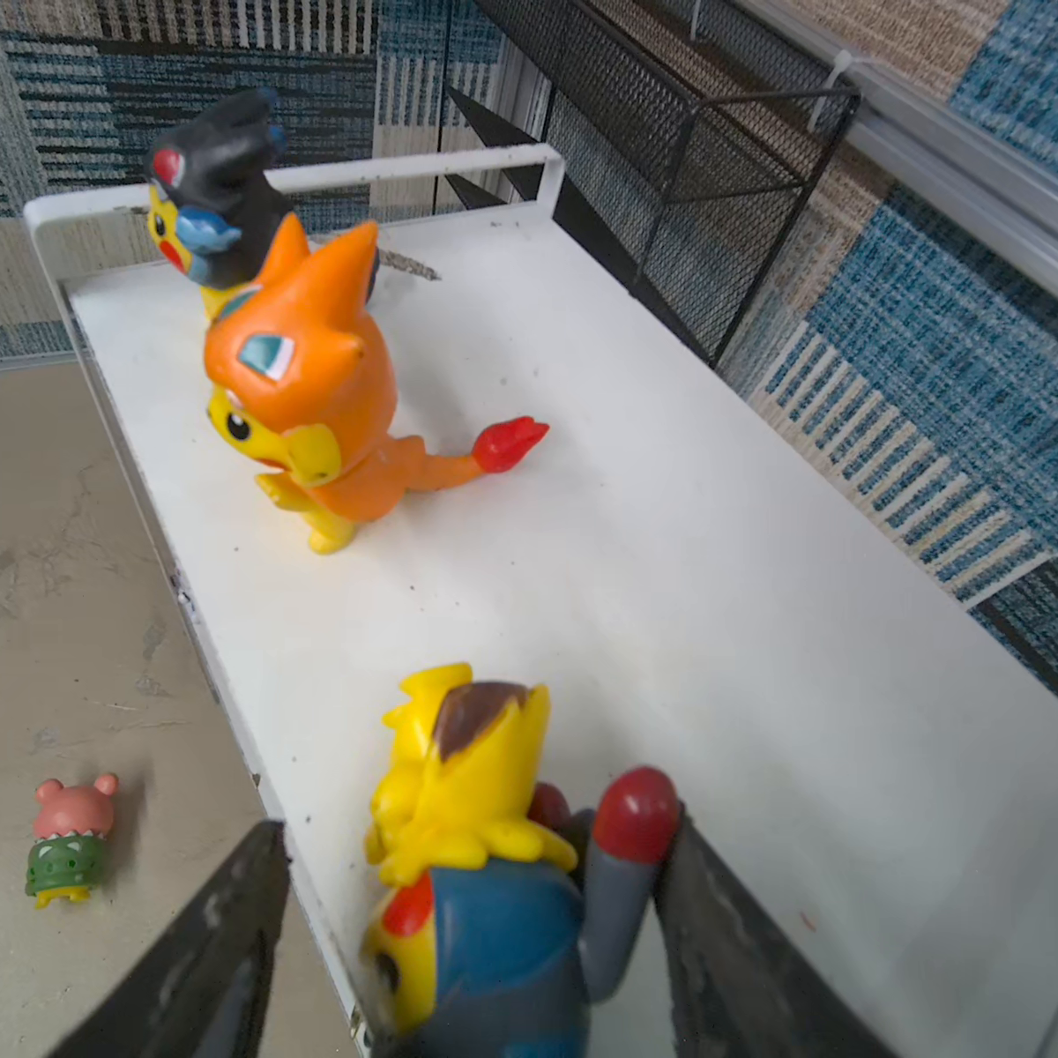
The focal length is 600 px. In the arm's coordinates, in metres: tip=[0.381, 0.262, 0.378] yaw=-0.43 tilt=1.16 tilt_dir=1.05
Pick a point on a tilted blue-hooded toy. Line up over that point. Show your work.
Tilted blue-hooded toy: pixel (487, 924)
Where the gripper would land: (465, 861)
Gap right in the picture ~ 0.001 m
Gap up in the picture ~ -0.009 m
Picture right, in the arm's axes = (cos(yaw), sin(yaw)) = (cos(-0.43), sin(-0.43)) = (0.909, -0.417)
Picture up, in the arm's axes = (-sin(yaw), cos(yaw)) = (0.417, 0.909)
Move = gap right * picture right + gap up * picture up = 0.001 * (0.909, -0.417) + (-0.009) * (0.417, 0.909) = (-0.003, -0.009) m
Goal = tip + move = (0.381, 0.262) + (-0.003, -0.009) = (0.378, 0.253) m
Length of the move = sqrt((-0.003)**2 + (-0.009)**2) = 0.009 m
Lined up before moving (within 0.02 m)? 0.009 < 0.02, so yes
